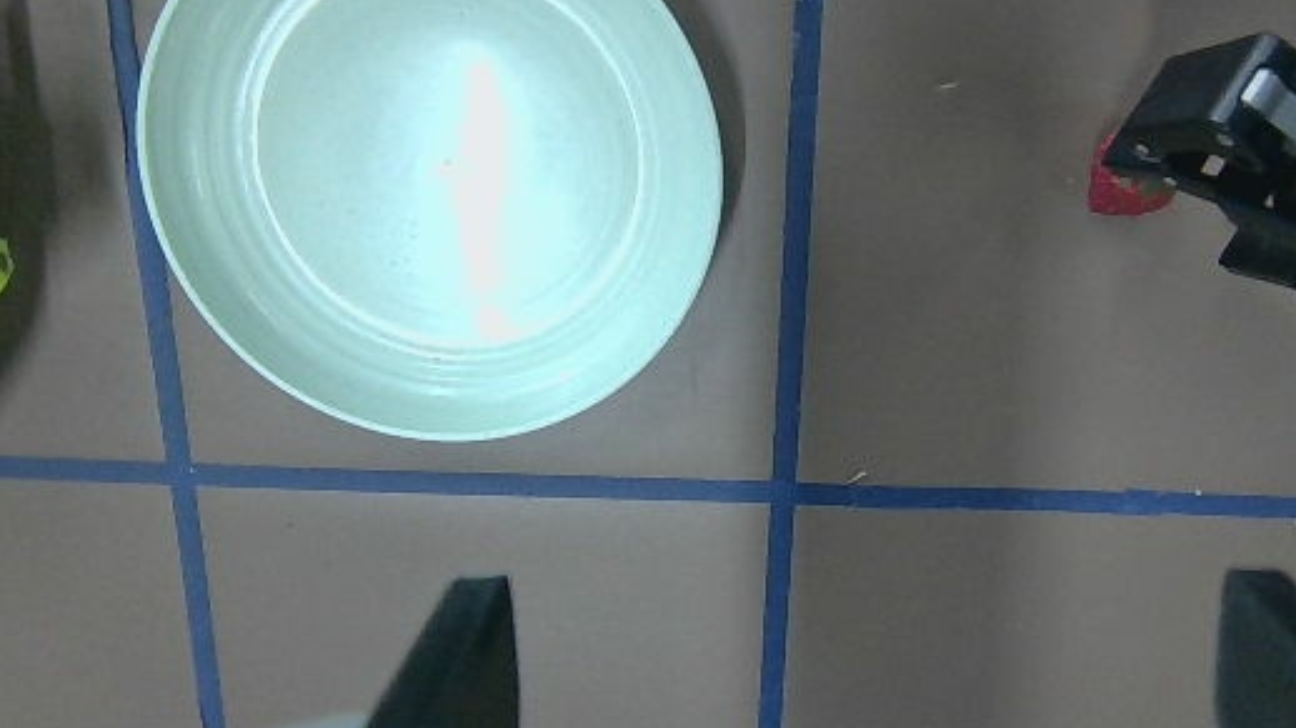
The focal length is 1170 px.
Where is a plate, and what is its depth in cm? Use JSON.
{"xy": [429, 151], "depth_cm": 41.9}
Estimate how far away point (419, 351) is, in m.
0.439
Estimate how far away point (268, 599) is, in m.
0.484
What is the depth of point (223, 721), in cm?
50.4
